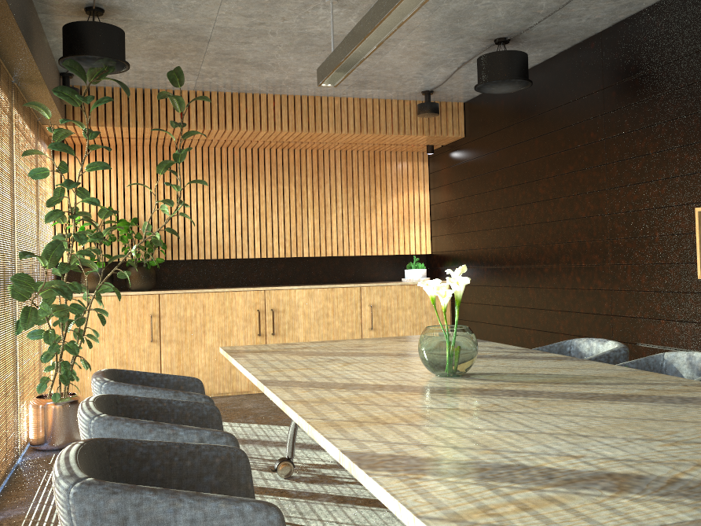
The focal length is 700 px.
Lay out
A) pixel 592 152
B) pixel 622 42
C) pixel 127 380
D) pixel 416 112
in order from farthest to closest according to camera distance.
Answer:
1. pixel 416 112
2. pixel 592 152
3. pixel 622 42
4. pixel 127 380

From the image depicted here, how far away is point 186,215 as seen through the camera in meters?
6.11

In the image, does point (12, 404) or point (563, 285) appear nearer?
point (12, 404)

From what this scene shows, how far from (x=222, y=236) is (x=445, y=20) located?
430 cm

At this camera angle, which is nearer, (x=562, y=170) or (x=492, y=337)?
(x=562, y=170)

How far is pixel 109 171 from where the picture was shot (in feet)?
28.5

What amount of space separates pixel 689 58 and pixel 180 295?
18.7ft

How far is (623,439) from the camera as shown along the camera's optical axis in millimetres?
2144

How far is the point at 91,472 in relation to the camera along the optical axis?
2.20m

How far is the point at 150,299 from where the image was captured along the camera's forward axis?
8.03 metres

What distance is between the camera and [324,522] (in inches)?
160

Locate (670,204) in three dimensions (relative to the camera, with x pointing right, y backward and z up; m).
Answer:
(2.47, -5.39, 0.45)

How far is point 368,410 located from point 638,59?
438cm

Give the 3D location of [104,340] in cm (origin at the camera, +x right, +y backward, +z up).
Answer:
(-279, -787, -87)

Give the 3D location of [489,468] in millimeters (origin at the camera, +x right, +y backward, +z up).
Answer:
(370, -1874, -547)

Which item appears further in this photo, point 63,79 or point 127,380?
point 63,79

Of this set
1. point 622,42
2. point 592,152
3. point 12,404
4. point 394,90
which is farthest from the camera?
point 394,90

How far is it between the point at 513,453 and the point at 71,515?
4.02 ft

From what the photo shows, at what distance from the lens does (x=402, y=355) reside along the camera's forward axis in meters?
4.27

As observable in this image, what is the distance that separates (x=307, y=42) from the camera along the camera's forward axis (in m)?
6.19

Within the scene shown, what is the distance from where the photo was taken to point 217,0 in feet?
16.9

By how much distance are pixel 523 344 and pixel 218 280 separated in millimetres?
3960

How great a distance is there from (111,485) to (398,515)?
2.60ft
